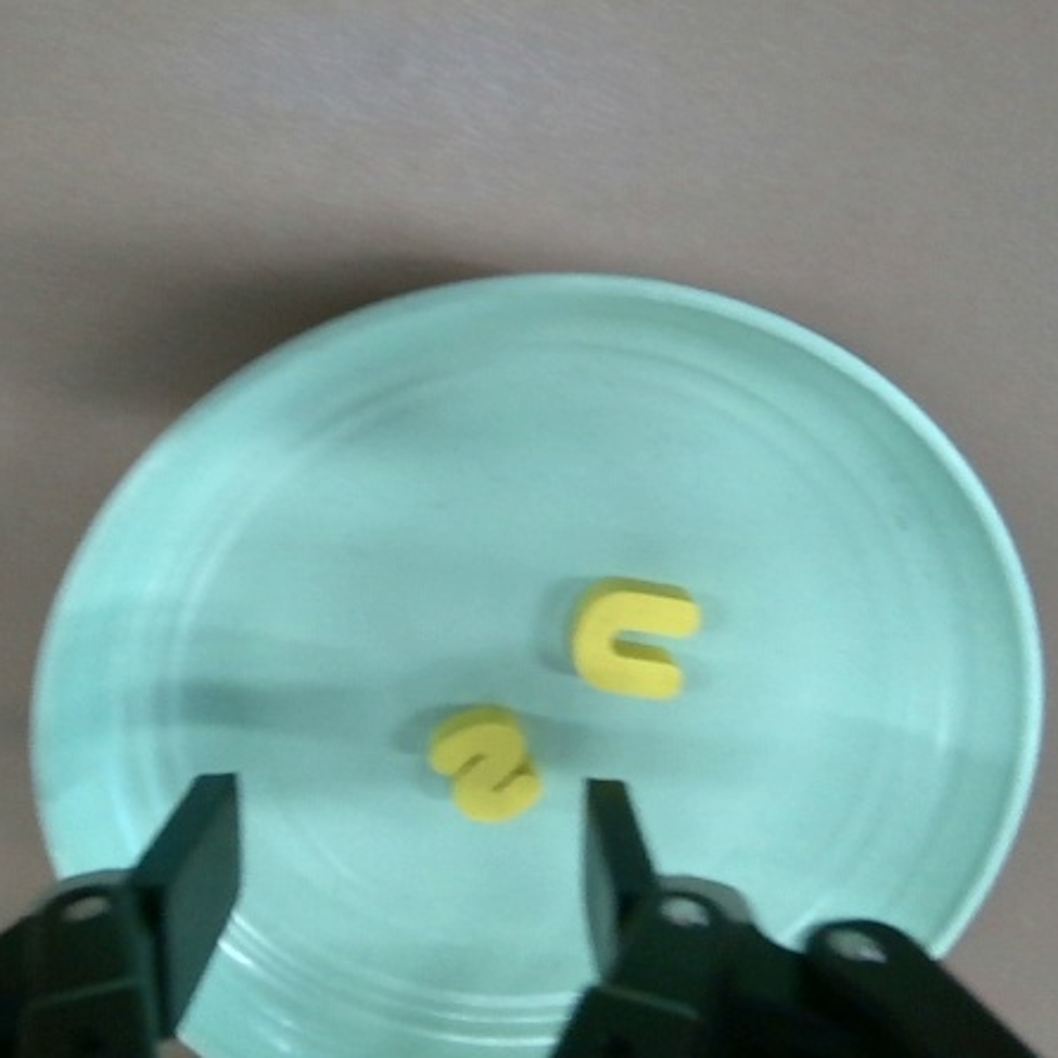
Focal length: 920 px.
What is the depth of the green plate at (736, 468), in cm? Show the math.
True span ≈ 18.7 cm
Edge pixels: (37, 789), (1008, 538)
Apparent span = √((1008 - 37)² + (789 - 538)²) = 1003 px
Distance = focal length · true span / apparent span = 920 · 18.7 / 1003 = 17.2 cm
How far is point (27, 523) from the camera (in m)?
0.188
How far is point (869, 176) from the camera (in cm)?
17.4
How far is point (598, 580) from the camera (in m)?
0.192
